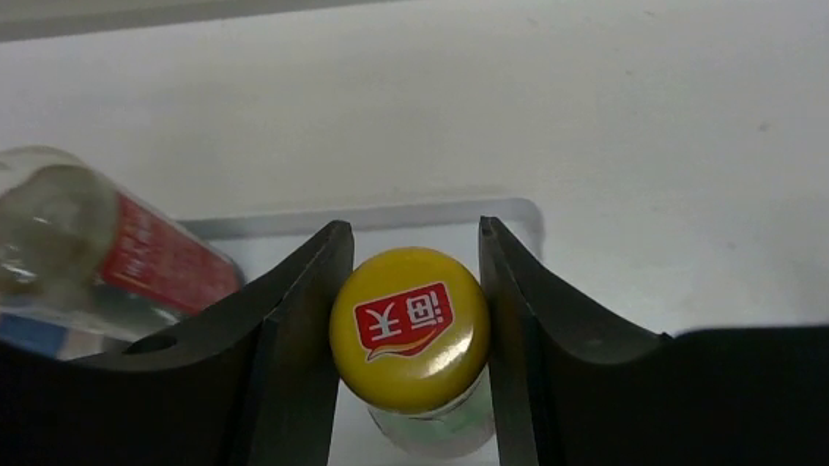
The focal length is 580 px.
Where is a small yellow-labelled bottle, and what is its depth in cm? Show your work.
Pixel: (410, 324)
Opposite edges: (335, 355), (487, 350)
Apparent size = √((487 − 335)² + (355 − 350)²) = 152 px
Physical size ≈ 2.7 cm
Distance = focal length × physical size ÷ apparent size = 580 × 2.7 ÷ 152 = 10.3 cm
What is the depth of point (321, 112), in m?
0.428
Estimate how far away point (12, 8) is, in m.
0.508
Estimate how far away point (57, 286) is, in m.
0.218
